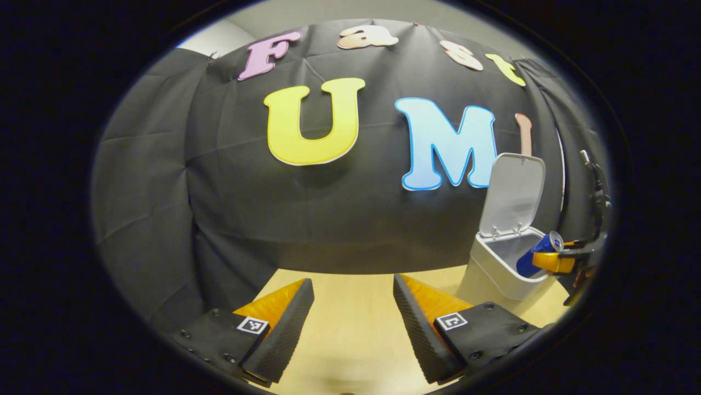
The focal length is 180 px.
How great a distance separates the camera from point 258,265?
62.9 centimetres

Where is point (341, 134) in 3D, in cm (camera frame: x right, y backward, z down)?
(-2.8, -48.1, -22.7)

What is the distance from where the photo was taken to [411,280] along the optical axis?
12.0 cm

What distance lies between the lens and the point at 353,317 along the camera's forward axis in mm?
378

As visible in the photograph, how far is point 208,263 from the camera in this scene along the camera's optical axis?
603 millimetres

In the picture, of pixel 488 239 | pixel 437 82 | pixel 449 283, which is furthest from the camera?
pixel 449 283

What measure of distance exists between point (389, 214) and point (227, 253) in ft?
2.32

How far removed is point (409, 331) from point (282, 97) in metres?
0.67

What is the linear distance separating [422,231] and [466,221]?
0.589ft

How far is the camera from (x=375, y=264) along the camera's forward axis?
1.977 ft

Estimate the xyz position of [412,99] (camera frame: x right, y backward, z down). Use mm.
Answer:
(192, -436, -366)

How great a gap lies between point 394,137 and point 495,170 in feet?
1.03

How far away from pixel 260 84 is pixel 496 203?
2.717 ft

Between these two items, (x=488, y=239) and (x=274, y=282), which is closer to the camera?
(x=488, y=239)

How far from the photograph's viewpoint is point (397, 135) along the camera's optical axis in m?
0.48

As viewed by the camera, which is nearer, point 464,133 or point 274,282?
point 464,133

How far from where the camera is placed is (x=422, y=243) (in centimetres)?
57.3

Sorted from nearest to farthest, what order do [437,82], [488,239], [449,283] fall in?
[488,239] < [437,82] < [449,283]

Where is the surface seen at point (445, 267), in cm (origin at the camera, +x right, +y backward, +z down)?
(39.3, -60.8, 30.8)

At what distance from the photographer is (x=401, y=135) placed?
0.48m

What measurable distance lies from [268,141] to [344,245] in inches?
18.62

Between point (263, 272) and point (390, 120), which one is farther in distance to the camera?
point (263, 272)

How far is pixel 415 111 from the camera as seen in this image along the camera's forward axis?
1.453 ft
